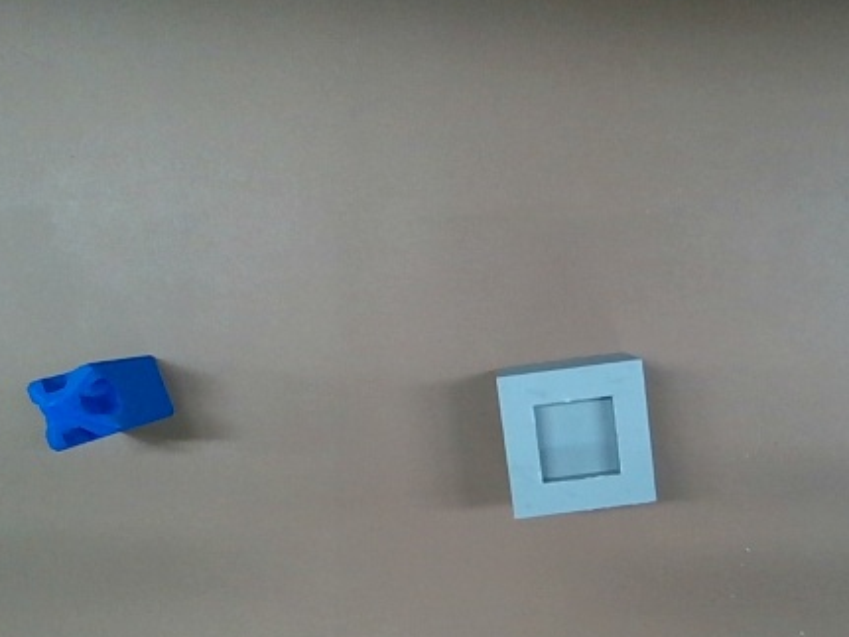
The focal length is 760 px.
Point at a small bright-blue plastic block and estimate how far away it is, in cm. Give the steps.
Pixel: (103, 399)
Opposite edges: (88, 363), (112, 434)
Span in the image = sqrt((112 - 88)^2 + (434 - 363)^2) = 75 px
True span: about 4.6 cm
Distance from the camera = focal length * true span / span in the image = 760 * 4.6 / 75 = 46.6 cm
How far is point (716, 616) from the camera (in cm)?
56.4
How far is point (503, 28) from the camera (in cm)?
51.5
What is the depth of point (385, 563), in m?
0.560
